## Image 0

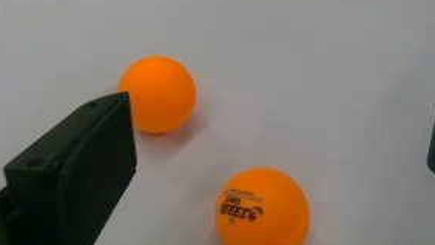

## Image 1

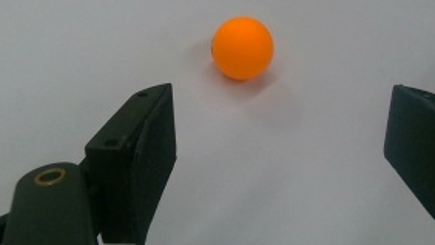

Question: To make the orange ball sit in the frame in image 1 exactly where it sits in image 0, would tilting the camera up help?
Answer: yes

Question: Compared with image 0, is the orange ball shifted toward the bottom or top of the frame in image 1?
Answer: top

